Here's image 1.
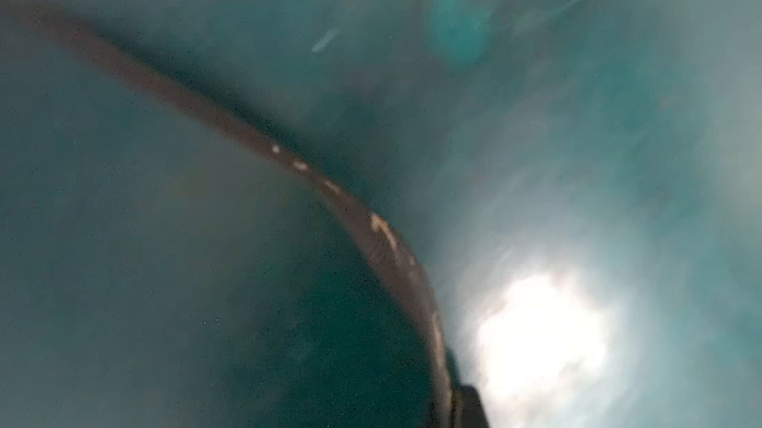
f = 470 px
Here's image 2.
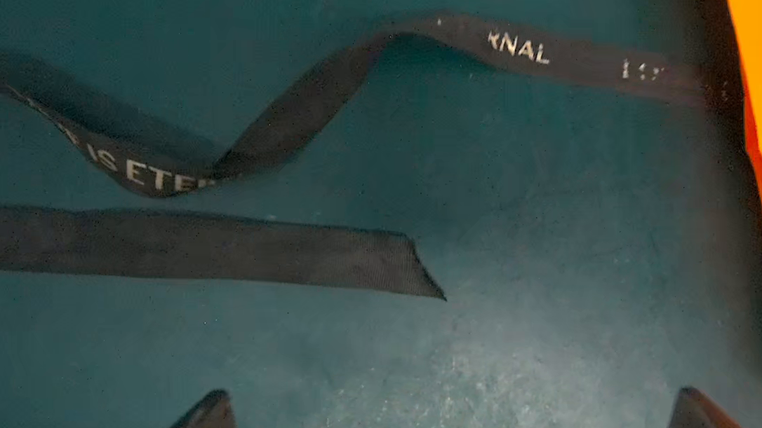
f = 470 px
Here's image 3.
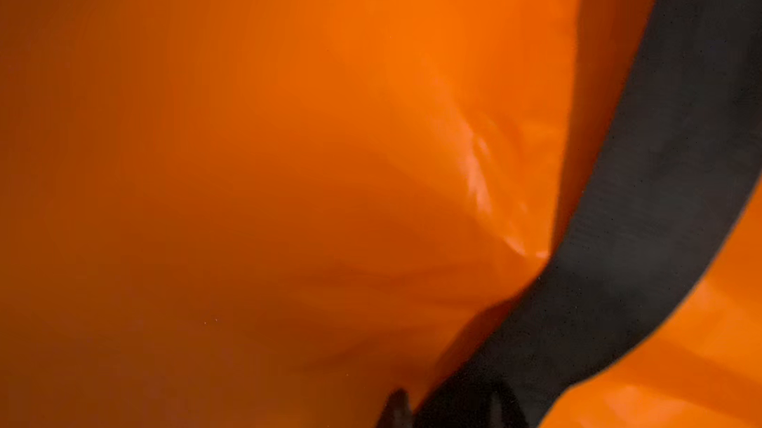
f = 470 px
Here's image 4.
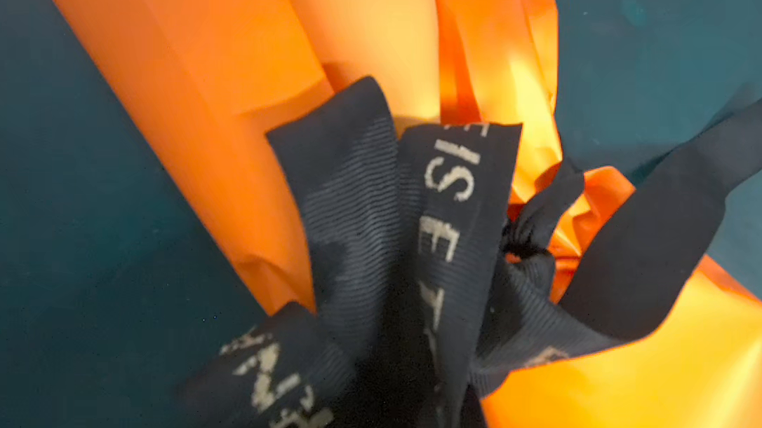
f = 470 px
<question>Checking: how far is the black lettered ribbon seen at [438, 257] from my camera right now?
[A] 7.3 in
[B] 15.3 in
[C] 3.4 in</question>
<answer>[C] 3.4 in</answer>
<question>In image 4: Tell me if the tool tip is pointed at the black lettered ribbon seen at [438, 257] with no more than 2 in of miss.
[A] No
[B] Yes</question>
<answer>[B] Yes</answer>
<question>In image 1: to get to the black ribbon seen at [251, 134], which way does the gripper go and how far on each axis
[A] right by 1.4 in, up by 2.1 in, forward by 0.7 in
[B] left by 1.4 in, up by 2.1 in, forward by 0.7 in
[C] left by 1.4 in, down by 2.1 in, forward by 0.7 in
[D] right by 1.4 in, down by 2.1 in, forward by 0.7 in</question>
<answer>[B] left by 1.4 in, up by 2.1 in, forward by 0.7 in</answer>
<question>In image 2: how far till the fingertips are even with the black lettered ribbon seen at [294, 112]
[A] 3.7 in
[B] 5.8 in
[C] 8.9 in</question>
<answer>[B] 5.8 in</answer>
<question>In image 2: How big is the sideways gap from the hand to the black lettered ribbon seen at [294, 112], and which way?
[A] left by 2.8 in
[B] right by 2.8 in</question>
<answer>[A] left by 2.8 in</answer>
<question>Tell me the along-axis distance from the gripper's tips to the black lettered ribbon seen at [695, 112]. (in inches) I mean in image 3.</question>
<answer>0.6 in</answer>
